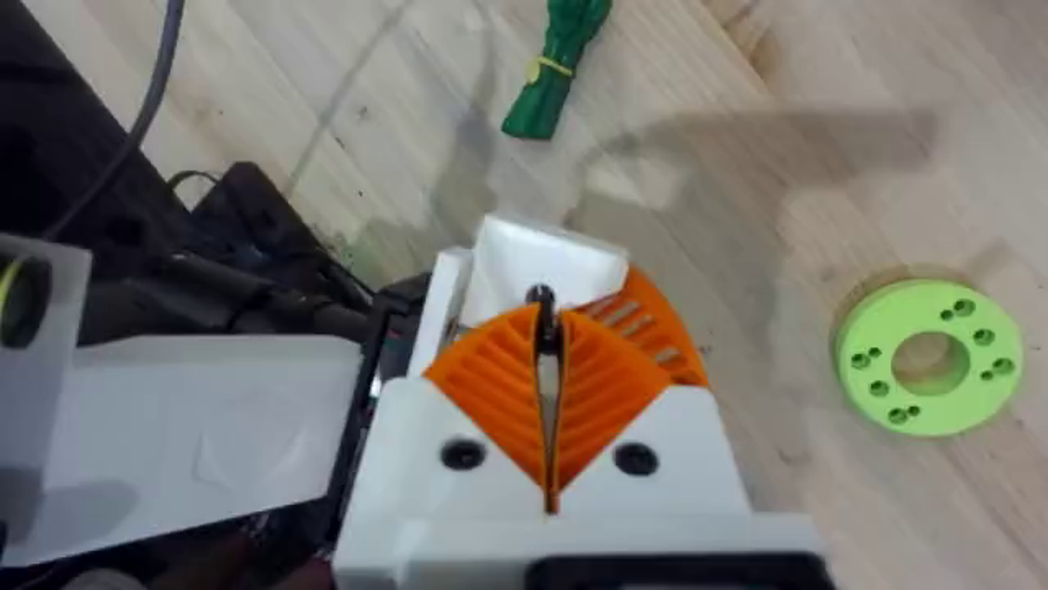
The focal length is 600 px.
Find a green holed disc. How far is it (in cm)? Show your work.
Pixel: (929, 403)
Edges: (929, 281), (929, 435)
Size in the image = 435 - 281 = 154 px
Physical size ≈ 8.8 cm
Depth = focal length * physical size / size in the image = 600 * 8.8 / 154 = 34.3 cm
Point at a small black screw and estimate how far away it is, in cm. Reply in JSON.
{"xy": [634, 456], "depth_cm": 12.0}
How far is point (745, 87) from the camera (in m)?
0.339
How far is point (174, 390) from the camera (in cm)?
16.0
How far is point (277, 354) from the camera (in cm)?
18.7
